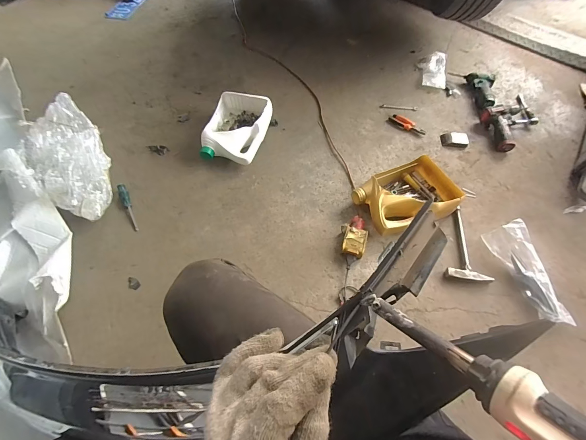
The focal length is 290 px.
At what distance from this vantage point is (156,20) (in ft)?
5.369

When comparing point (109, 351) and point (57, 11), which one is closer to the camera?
point (109, 351)

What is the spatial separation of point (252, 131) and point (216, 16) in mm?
1090

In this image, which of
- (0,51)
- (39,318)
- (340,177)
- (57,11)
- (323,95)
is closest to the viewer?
(39,318)

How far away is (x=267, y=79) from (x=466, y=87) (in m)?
0.896

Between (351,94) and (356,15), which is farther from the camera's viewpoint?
(356,15)

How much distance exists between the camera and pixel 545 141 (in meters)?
1.128

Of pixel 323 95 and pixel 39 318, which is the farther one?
pixel 323 95

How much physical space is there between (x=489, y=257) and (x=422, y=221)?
0.780 meters

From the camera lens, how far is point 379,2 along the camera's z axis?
160.9 cm

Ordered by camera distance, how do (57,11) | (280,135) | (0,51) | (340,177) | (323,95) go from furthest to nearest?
(57,11) → (0,51) → (323,95) → (280,135) → (340,177)

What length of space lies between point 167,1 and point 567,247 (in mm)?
2322

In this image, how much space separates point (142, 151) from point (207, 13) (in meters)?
1.111

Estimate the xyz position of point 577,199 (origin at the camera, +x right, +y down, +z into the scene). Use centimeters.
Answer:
(94.4, -6.8, 94.6)

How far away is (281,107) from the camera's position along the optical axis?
1211 millimetres

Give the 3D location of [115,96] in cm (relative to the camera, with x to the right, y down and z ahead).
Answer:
(-79.7, -55.4, 128.1)

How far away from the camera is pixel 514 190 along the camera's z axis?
3.260 ft

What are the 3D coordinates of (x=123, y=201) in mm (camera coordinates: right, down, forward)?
(-565, -60, 952)

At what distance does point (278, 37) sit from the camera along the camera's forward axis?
151.5 cm

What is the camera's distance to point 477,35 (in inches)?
60.30

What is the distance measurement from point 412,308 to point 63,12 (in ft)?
7.831

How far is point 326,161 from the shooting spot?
3.499ft

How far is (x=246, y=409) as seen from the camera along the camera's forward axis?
192mm
